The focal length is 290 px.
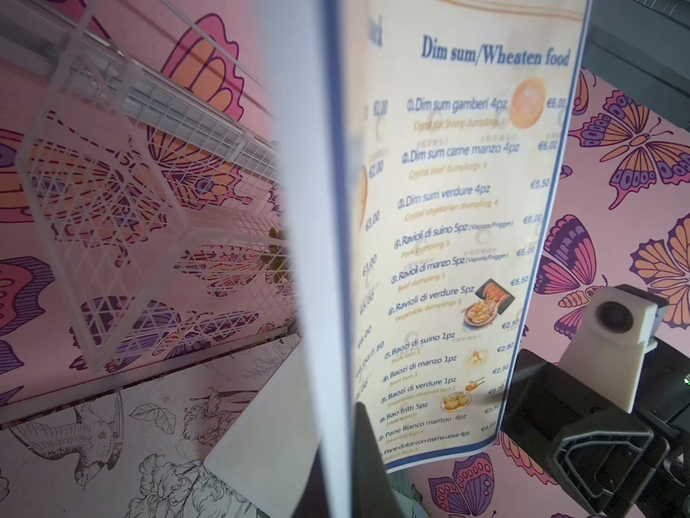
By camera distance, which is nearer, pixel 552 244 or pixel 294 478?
pixel 294 478

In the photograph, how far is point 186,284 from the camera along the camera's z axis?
0.442 meters

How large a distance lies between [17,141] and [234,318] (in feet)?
1.471

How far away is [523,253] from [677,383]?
22.9cm

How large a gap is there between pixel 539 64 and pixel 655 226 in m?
0.722

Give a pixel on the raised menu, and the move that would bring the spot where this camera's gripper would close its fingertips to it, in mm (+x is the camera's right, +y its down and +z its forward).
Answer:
(455, 252), offset (52, -52, 44)

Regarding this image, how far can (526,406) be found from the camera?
0.806ft

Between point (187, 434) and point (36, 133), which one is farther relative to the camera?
point (187, 434)

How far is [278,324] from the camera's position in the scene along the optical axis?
801mm

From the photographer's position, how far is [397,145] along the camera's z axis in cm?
10.5

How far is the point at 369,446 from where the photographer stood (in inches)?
2.90

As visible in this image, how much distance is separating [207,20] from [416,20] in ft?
0.738

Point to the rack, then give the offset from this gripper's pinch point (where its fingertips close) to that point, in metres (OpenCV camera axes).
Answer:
(101, 215), offset (-0.230, -0.088, 0.181)

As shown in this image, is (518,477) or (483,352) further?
(518,477)

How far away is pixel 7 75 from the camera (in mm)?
178

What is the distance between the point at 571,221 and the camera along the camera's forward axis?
63.0 centimetres

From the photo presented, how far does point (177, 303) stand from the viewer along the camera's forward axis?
45.6cm

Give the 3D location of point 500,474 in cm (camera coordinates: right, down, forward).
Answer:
(35.1, 45.3, 65.4)

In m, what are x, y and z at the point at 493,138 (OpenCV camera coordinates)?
(0.060, -0.046, 0.116)
